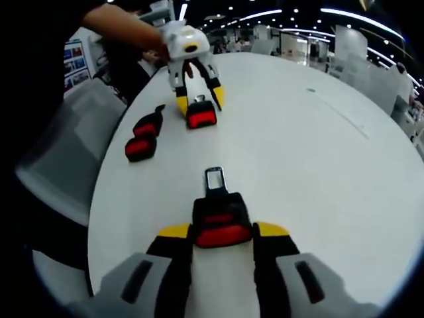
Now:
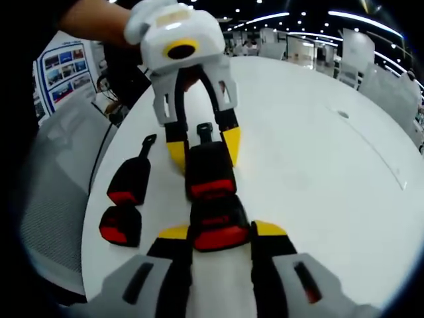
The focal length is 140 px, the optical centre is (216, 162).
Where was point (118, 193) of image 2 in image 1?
[141, 126]
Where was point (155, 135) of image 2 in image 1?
[164, 105]
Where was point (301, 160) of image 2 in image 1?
[264, 108]
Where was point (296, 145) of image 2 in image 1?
[262, 102]
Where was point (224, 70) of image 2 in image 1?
[211, 57]
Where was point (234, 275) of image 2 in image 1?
[217, 159]
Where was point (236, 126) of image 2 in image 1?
[218, 86]
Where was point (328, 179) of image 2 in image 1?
[284, 117]
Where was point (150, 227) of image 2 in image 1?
[162, 144]
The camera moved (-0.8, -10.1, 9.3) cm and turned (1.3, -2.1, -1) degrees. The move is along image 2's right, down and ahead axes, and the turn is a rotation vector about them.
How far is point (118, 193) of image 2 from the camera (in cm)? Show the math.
Same point in image 1: (141, 126)
Lens distortion: too large to triangulate
Depth ≈ 13.6 cm
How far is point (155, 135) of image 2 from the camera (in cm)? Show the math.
Same point in image 1: (164, 105)
Lens distortion: too large to triangulate
Depth ≈ 25.5 cm
